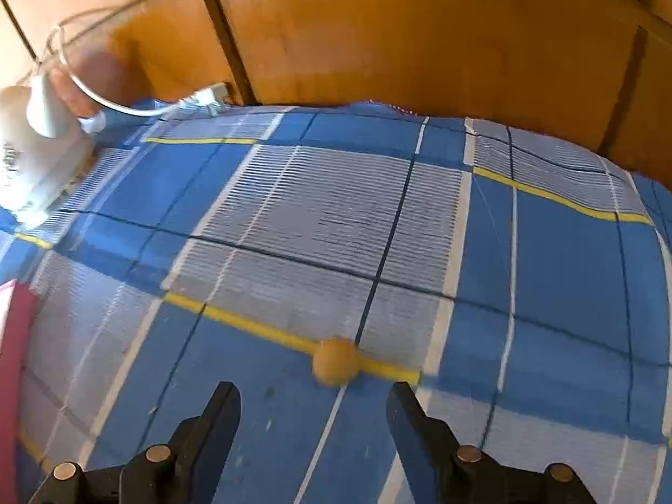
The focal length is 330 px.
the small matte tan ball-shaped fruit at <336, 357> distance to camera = 0.154 meters
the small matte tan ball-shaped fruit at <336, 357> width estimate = 0.022 meters
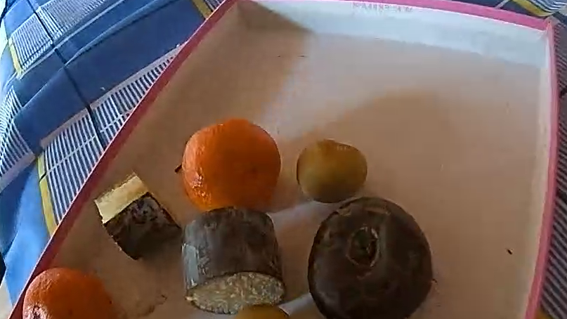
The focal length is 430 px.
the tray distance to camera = 0.196 meters
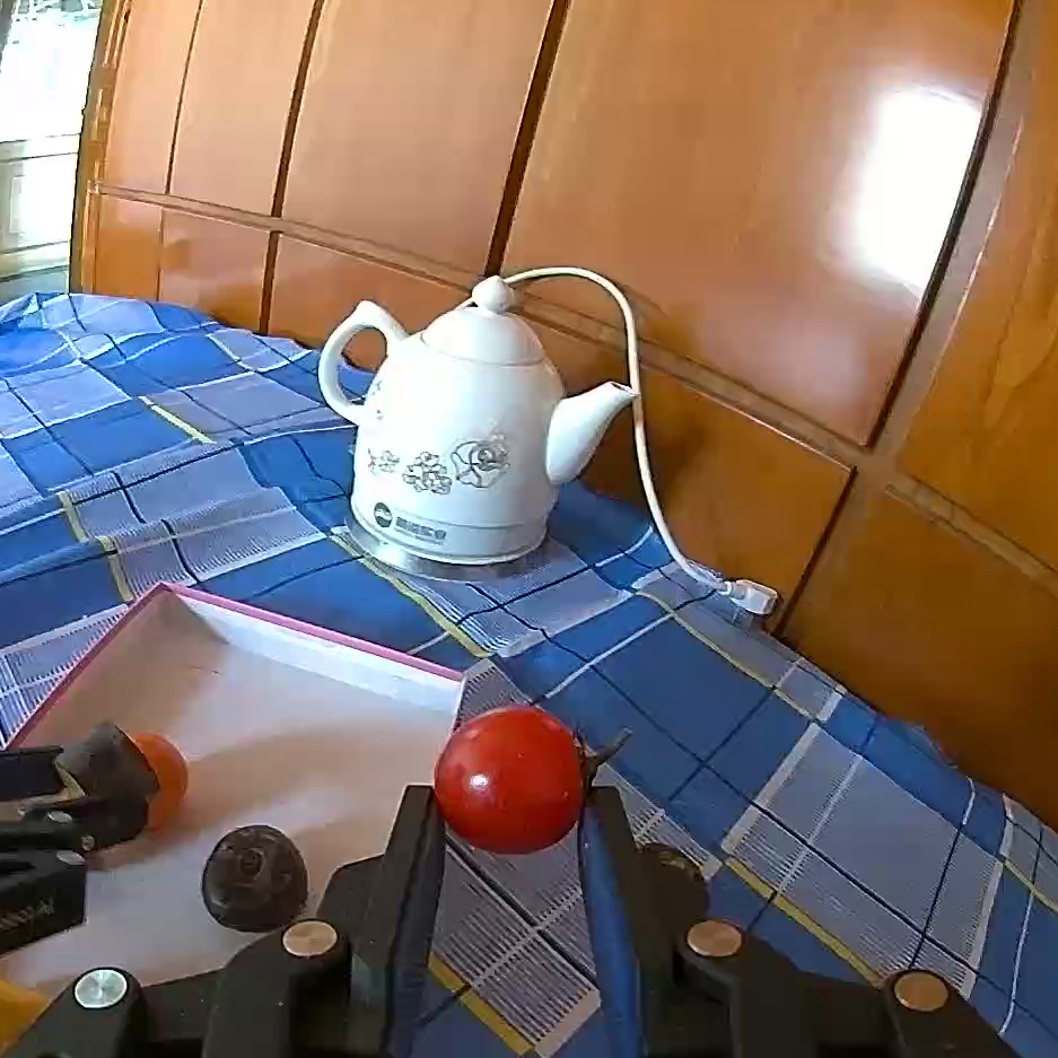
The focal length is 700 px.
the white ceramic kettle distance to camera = 0.424 meters
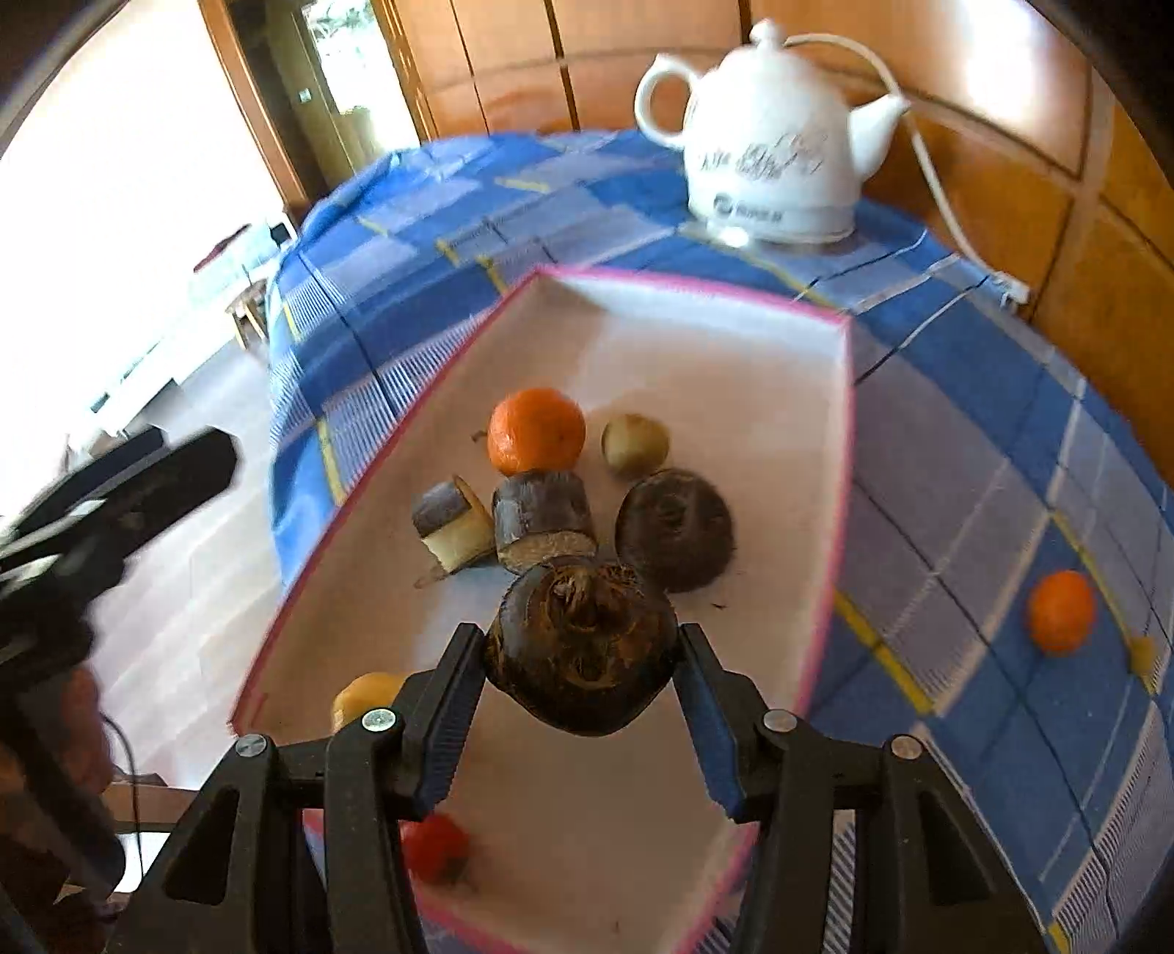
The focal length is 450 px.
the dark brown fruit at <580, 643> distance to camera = 0.098 meters
